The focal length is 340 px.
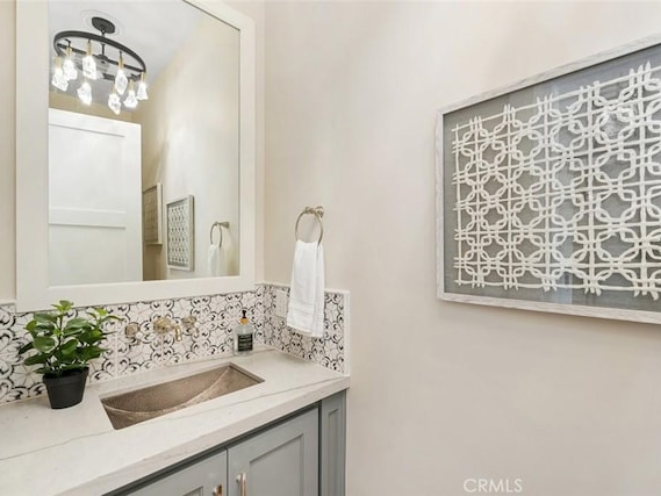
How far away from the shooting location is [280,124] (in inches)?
61.7

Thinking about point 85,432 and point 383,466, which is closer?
point 85,432

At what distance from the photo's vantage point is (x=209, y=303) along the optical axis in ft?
4.82

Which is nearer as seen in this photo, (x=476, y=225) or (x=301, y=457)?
(x=476, y=225)

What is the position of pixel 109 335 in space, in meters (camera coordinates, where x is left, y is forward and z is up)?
(0.79, 1.21, -0.31)

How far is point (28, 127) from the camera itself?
107cm

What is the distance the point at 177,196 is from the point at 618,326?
1464 mm

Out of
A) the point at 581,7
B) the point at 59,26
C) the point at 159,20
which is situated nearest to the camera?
the point at 581,7

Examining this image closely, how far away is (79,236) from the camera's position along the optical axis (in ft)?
3.88

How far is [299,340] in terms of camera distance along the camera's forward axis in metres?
1.46

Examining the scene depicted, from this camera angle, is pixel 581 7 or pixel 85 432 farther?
pixel 85 432

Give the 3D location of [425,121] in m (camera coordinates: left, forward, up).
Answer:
(-0.29, 1.03, 0.39)

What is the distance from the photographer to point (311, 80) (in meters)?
1.41

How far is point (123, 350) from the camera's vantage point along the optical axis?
4.08ft

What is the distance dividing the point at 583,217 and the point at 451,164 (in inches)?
13.8

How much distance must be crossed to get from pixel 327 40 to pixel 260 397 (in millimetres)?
1352

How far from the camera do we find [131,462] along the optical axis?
75 centimetres

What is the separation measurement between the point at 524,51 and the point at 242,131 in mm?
1170

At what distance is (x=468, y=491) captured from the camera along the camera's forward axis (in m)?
0.94

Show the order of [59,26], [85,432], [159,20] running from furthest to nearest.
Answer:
1. [159,20]
2. [59,26]
3. [85,432]

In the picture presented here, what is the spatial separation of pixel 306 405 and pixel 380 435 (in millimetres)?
285

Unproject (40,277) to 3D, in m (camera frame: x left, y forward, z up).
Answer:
(0.93, 1.09, -0.09)

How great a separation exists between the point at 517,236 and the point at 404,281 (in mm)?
367
